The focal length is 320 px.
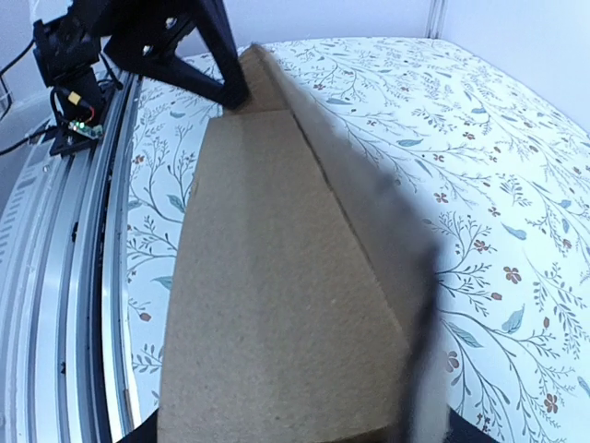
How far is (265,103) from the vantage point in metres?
0.179

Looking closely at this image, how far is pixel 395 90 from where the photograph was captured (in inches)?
16.01

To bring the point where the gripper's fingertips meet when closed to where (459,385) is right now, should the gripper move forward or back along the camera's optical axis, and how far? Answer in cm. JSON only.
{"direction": "forward", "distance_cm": 6.1}

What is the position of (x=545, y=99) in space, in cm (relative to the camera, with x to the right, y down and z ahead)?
(49.5, -23.9, 45.7)

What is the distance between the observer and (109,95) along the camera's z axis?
392 millimetres

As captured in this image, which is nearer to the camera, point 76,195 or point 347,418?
point 347,418

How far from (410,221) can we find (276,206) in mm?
160

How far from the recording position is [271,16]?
54.7cm

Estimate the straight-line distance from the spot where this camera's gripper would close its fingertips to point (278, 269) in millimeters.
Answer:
38

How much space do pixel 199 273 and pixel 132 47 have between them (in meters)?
0.143

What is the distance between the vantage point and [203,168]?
0.462ft

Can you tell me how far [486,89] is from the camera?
444mm

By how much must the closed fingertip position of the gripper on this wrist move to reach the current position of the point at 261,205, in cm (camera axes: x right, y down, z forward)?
(-1.4, -5.8, 2.3)

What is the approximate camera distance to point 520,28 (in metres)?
0.449

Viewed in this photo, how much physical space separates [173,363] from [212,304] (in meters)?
0.021

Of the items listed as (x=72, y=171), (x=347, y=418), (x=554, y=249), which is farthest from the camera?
(x=72, y=171)

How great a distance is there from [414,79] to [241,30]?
13.93 inches

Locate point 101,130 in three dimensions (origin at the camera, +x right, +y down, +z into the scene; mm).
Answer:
(-236, -108, 322)

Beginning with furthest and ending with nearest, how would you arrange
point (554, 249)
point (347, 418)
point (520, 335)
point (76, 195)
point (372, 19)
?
point (372, 19) > point (76, 195) > point (554, 249) > point (520, 335) > point (347, 418)

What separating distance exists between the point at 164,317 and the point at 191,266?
0.113m

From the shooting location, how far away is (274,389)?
0.218 feet

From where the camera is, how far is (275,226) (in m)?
0.107

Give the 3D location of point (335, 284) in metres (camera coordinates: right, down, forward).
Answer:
(0.011, 0.019, 0.088)

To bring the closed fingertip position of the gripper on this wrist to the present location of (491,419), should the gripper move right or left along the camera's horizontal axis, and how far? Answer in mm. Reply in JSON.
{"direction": "right", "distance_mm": 116}

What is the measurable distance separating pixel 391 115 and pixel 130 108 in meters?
0.348

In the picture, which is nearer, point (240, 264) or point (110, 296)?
point (240, 264)

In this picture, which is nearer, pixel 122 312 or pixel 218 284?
pixel 218 284
